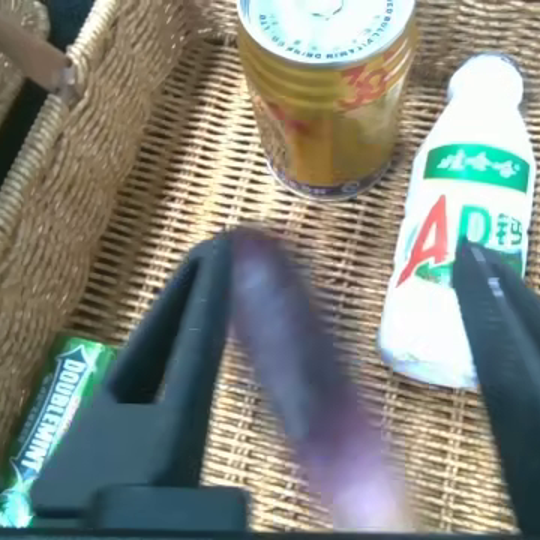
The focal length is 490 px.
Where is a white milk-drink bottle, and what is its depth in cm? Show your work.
Position in the image: (474, 165)
Edge pixels: (405, 206), (527, 232)
Apparent span = sqrt((527 - 405)**2 + (232 - 206)**2) = 125 px
Physical span ~ 4.8 cm
Depth = focal length * physical span / apparent span = 490 * 4.8 / 125 = 18.8 cm
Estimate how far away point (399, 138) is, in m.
0.248
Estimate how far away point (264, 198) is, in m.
0.239
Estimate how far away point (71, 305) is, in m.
0.209
